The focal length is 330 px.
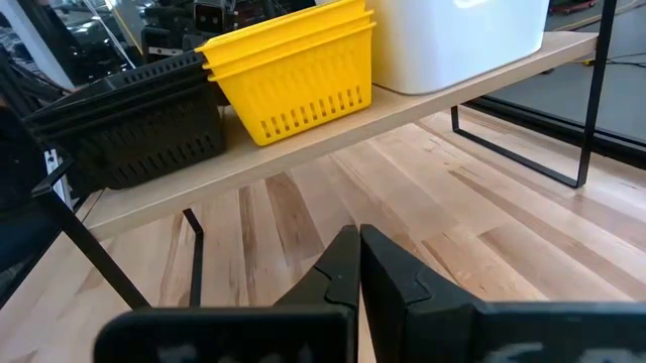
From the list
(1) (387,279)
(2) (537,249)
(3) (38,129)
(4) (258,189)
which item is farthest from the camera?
(4) (258,189)

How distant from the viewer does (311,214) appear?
1.368 feet

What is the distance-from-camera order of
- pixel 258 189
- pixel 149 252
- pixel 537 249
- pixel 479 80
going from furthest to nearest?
pixel 258 189 > pixel 149 252 > pixel 537 249 > pixel 479 80

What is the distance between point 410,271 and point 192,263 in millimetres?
380

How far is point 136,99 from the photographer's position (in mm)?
204

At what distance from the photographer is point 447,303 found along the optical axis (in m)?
0.059

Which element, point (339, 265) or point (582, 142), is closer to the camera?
point (339, 265)

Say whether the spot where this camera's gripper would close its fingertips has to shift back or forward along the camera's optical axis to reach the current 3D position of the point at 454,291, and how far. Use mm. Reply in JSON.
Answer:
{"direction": "back", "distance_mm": 45}

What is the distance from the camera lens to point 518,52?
0.254 m

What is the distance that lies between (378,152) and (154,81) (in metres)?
0.362

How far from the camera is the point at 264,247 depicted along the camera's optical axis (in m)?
0.385

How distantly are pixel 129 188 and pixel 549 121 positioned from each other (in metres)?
0.483

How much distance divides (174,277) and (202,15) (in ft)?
1.313

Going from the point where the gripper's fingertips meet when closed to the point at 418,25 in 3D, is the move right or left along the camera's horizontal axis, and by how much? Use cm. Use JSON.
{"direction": "right", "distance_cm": 4.9}

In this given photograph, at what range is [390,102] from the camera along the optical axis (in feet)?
0.817

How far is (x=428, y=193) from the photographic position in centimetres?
39.0

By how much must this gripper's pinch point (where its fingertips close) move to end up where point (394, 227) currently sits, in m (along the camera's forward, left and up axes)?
(0.247, -0.059, -0.030)

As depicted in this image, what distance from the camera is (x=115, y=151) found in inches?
8.63

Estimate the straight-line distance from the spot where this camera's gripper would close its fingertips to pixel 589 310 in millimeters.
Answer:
76

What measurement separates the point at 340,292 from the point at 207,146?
0.669ft

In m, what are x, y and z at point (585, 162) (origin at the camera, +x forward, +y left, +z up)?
(0.321, -0.253, 0.019)

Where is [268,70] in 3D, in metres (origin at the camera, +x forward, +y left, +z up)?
(0.210, 0.039, 0.072)

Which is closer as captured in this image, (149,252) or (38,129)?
(38,129)

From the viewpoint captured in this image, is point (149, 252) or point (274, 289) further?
point (149, 252)

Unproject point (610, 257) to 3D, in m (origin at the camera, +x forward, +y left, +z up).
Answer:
(0.257, -0.221, -0.059)

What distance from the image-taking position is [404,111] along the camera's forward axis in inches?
9.14

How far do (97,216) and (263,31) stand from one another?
0.524 ft
